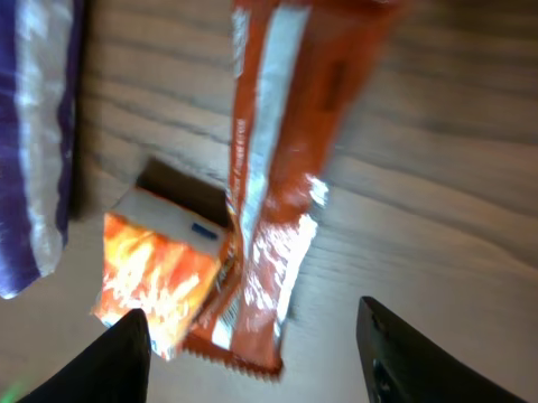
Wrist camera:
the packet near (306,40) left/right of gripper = right
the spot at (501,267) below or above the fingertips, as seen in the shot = above
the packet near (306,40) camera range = 4 inches
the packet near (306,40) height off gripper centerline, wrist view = up: 3 inches
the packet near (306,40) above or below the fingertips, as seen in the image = above
